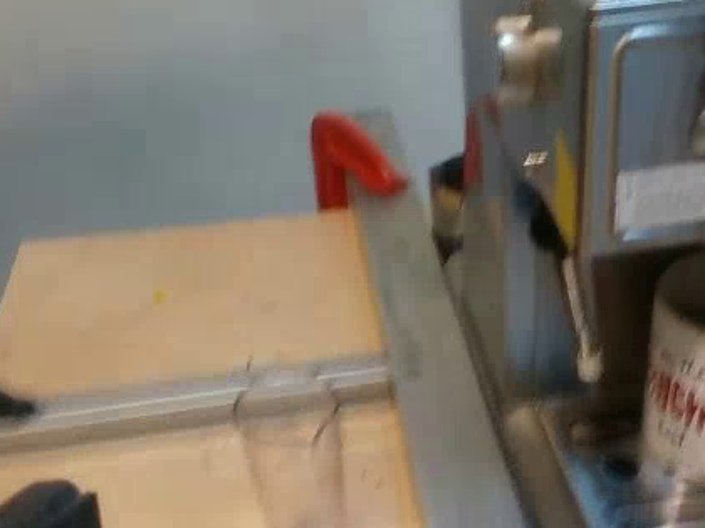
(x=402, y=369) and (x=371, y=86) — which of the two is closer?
(x=402, y=369)

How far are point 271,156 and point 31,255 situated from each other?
0.387 metres

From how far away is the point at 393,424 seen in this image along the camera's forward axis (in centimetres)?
63.4

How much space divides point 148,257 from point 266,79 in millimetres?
369

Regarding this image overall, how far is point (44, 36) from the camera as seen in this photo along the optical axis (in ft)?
3.628

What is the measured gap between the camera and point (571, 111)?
363mm

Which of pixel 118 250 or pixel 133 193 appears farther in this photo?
pixel 133 193

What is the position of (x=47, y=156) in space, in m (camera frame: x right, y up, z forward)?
(-0.336, 0.118, 1.174)

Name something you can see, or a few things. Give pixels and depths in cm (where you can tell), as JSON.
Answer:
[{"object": "desk", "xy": [131, 307], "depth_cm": 76.5}, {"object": "rail", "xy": [131, 408], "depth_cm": 64.3}, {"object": "measuring glass", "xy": [294, 475]}]

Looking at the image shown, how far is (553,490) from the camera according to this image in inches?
19.93

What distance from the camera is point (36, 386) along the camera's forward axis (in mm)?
696

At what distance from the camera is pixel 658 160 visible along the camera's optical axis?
1.178ft

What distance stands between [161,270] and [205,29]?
1.273 ft

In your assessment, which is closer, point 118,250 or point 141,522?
point 141,522

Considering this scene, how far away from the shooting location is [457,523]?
495 mm

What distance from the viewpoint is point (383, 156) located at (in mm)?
798

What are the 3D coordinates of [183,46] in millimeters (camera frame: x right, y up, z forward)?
(-176, 229, 1109)

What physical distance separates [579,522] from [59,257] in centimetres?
50.5
